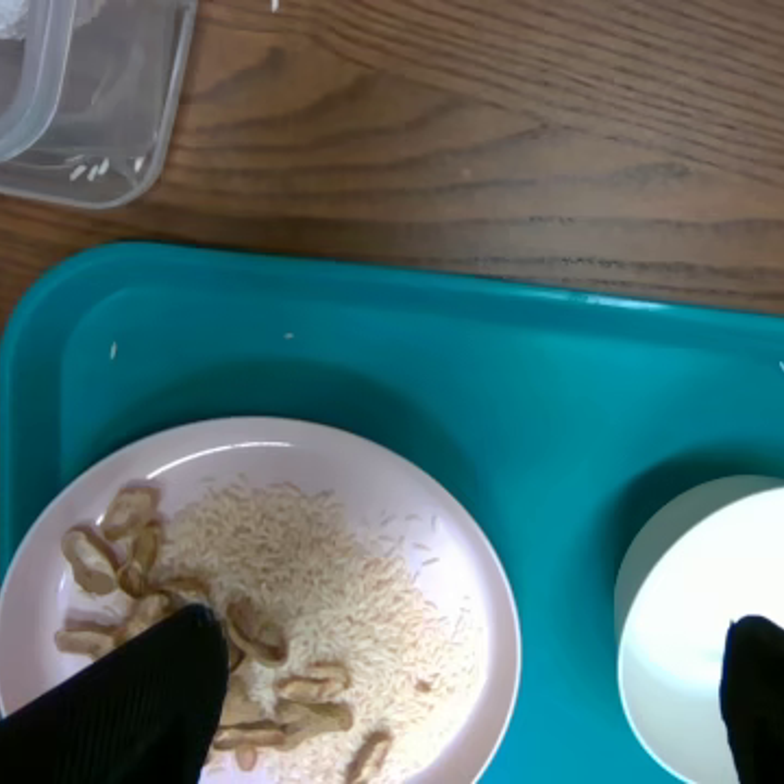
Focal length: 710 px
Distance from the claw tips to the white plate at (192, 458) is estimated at 0.187m.
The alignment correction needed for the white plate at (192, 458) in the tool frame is 0.101m to the left and 0.060m down.
